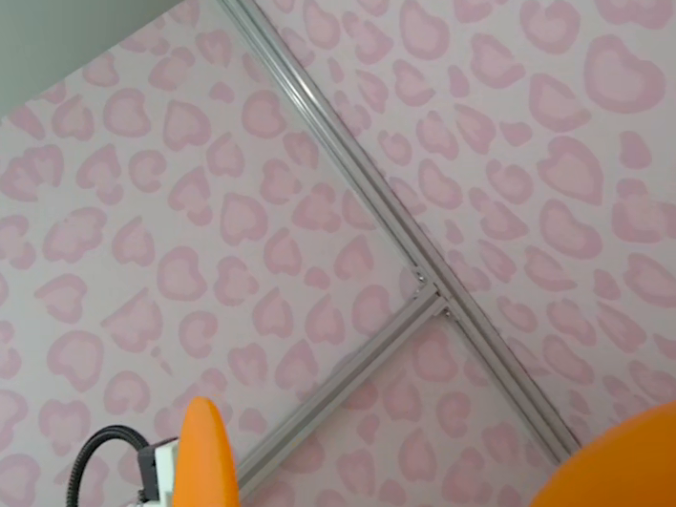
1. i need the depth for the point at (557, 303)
84.7 cm
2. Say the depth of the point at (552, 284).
83.2 cm
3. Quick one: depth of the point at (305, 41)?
90.0 cm
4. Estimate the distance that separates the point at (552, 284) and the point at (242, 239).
39.6 cm
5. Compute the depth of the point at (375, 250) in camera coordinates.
96.3 cm
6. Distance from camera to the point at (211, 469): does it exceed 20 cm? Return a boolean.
False
